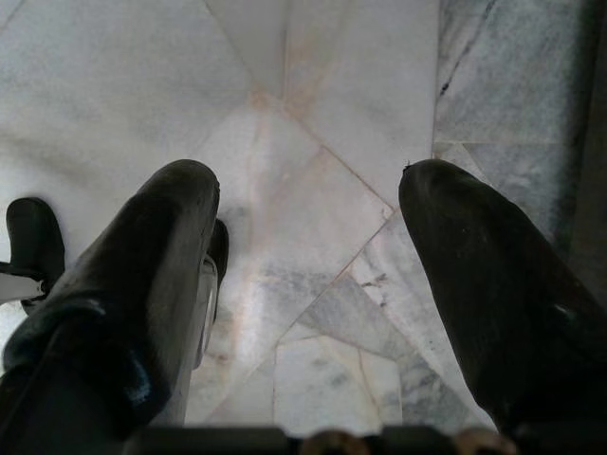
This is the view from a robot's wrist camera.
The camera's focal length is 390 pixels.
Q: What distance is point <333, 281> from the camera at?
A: 26in
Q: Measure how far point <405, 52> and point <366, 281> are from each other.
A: 15in
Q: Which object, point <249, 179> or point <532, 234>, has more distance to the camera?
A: point <249, 179>
